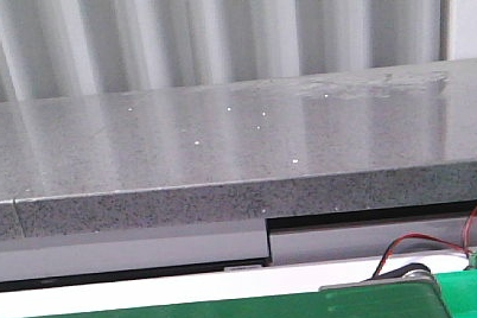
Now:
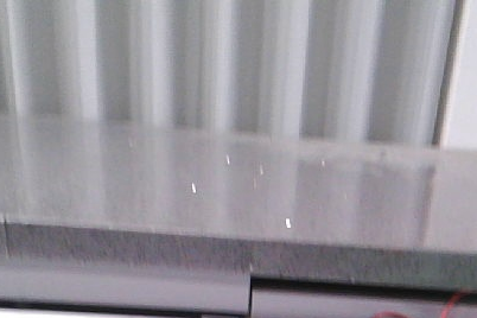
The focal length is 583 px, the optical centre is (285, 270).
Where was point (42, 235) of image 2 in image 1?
[53, 210]
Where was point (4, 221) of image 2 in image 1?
[13, 202]
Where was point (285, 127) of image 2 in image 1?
[284, 67]
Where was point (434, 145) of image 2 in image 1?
[442, 59]
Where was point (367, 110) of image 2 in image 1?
[365, 34]
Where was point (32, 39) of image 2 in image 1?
[17, 21]
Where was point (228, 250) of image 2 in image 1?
[237, 197]
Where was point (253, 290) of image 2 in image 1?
[270, 233]
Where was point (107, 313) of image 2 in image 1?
[131, 278]
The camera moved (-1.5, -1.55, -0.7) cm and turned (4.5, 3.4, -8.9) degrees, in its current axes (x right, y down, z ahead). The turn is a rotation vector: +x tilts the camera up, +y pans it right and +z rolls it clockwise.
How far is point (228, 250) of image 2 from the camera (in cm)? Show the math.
Match in image 1: (237, 197)
Lens distortion: small
Without the rotation = (237, 197) rotated by (-4.5, -3.4, 8.9) degrees = (211, 233)
Shift in x = 211 - 228 = -17 px
Pixels from centre = 211 - 285 = -74 px
Depth = (focal length * move right - pixels from centre * move ahead) / shift = (583 * (-1.5) - (-74) * (-0.7)) / (-17) = (-874.5 - 51.8) / (-17) = -926.3 / (-17) = 54.5 cm
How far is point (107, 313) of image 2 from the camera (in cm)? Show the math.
Match in image 1: (131, 278)
Lens distortion: small
Without the rotation = (131, 278) rotated by (-4.5, -3.4, 8.9) degrees = (90, 297)
Shift in x = 90 - 107 = -17 px
Pixels from centre = 90 - 285 = -195 px
Depth = (focal length * move right - pixels from centre * move ahead) / shift = (583 * (-1.5) - (-195) * (-0.7)) / (-17) = (-874.5 - 136.5) / (-17) = -1011 / (-17) = 59.5 cm
